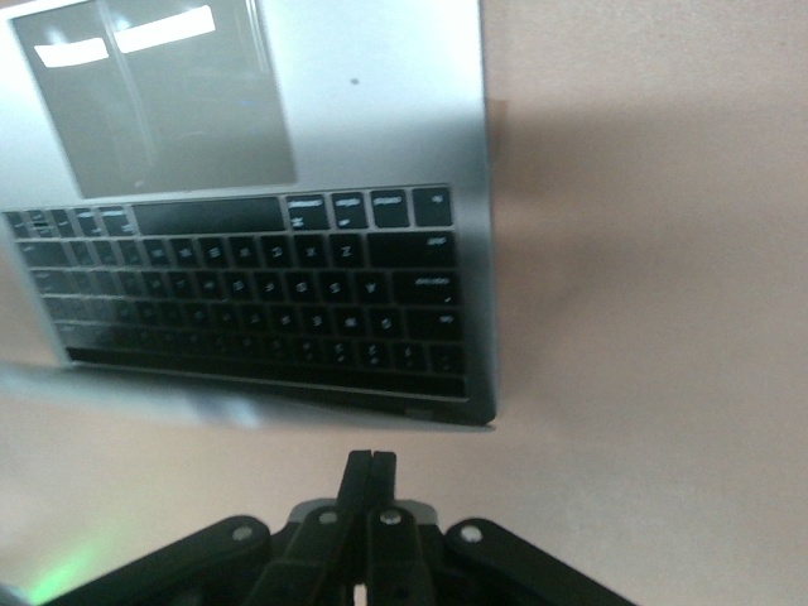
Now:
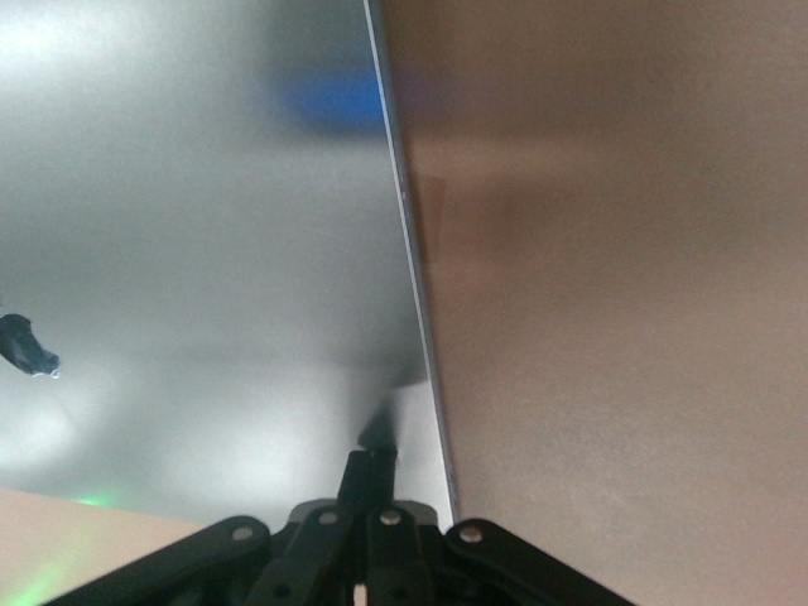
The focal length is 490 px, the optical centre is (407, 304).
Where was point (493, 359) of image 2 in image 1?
[530, 232]
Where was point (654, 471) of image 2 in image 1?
[642, 322]
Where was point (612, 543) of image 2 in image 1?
[615, 397]
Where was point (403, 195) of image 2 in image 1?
[481, 107]
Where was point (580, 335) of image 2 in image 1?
[589, 208]
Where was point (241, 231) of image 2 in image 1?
[374, 135]
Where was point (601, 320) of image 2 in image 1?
[603, 196]
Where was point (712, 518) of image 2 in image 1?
[686, 363]
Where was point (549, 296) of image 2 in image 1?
[569, 179]
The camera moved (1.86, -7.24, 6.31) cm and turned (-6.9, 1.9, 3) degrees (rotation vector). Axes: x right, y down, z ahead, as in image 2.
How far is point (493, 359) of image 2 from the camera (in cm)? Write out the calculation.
Same point in image 1: (530, 232)
Lens distortion: small
Without the rotation = (530, 232) rotated by (6.9, -1.9, -3) degrees = (510, 165)
Parallax in y = 165 - 359 = -194 px
Pixels from centre = 165 - 304 = -139 px
Depth = (focal length * move down - pixels from centre * move ahead) / parallax = (490 * (-7.24) - (-139) * 6.31) / (-194) = (-3547.6 - (-877.09)) / (-194) = -2670.51 / (-194) = 13.8 cm
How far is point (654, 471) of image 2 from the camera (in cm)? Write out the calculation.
Same point in image 1: (642, 322)
Lens distortion: small
Without the rotation = (642, 322) rotated by (6.9, -1.9, -3) degrees = (622, 251)
Parallax in y = 251 - 471 = -220 px
Pixels from centre = 251 - 304 = -53 px
Depth = (focal length * move down - pixels from centre * move ahead) / parallax = (490 * (-7.24) - (-53) * 6.31) / (-220) = (-3547.6 - (-334.43)) / (-220) = -3213.17 / (-220) = 14.6 cm
